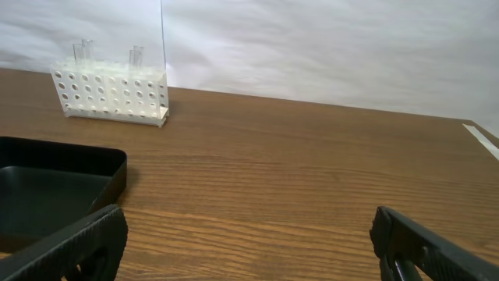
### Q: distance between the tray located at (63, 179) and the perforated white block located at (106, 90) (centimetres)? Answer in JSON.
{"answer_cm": 17.8}

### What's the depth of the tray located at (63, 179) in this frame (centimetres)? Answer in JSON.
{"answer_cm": 33.6}

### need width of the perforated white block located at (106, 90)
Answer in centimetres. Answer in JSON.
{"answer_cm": 10.2}

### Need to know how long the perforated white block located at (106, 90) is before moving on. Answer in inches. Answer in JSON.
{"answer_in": 7.7}

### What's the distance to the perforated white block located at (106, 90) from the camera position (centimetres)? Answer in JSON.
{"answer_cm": 44.6}

